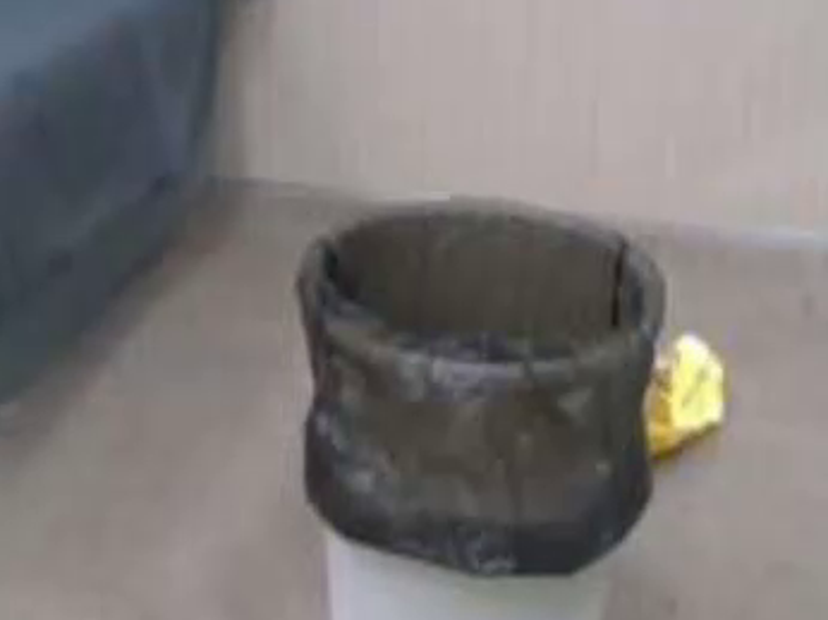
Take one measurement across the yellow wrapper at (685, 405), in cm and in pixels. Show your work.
Actual size ≈ 11.5 cm
Edges: (685, 336), (685, 444)
Size in the image = 444 − 336 = 108 px
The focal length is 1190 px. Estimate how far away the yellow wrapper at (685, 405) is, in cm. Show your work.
Depth = focal length × actual size / size in the image = 1190 × 11.5 / 108 = 126.7 cm
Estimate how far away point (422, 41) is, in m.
1.726
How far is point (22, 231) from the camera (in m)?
1.170
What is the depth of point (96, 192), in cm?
133.3
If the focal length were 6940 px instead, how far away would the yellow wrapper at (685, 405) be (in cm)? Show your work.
Depth = focal length × actual size / size in the image = 6940 × 11.5 / 108 = 739.0 cm
